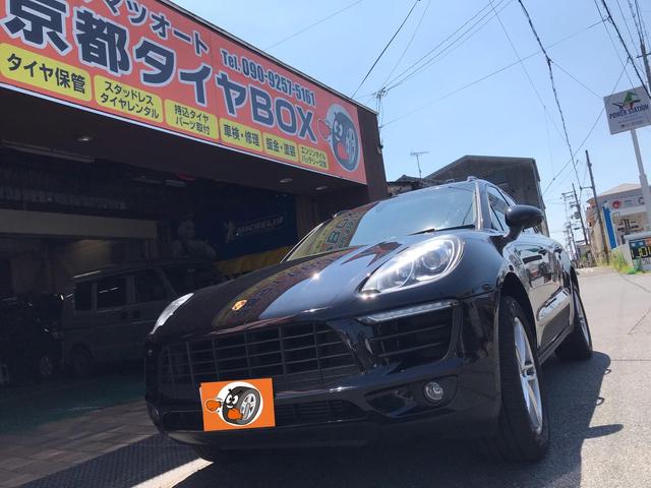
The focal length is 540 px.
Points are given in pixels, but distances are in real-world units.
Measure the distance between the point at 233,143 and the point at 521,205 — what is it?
3.99 meters

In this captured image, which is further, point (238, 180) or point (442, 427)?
point (238, 180)

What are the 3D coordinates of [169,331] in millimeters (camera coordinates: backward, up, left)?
(-2623, -424, 752)

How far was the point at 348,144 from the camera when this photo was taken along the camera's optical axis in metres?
9.02

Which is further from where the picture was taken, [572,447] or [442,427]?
[572,447]

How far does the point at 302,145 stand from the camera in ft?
25.3

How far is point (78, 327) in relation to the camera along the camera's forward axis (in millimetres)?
7555

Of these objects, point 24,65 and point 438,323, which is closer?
point 438,323

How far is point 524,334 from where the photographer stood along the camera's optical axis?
268 centimetres

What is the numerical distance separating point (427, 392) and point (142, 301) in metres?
5.57

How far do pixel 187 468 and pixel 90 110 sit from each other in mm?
3230

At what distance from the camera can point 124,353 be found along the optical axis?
275 inches

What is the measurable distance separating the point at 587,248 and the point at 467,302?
70.6m

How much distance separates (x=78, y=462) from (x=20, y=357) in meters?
6.47

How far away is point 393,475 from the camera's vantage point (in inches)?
98.5

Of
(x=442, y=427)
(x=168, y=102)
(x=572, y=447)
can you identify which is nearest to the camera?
(x=442, y=427)

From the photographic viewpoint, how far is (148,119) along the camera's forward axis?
17.4ft

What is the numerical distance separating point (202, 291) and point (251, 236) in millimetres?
7806

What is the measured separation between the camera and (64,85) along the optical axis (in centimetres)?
459

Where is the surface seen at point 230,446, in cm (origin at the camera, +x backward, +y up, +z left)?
(-237, -88, 41)

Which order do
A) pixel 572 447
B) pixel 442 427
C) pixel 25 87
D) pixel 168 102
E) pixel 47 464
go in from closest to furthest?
pixel 442 427, pixel 572 447, pixel 47 464, pixel 25 87, pixel 168 102

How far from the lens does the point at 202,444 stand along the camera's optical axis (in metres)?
2.49

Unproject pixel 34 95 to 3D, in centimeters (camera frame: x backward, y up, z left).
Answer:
(-434, 119, 232)
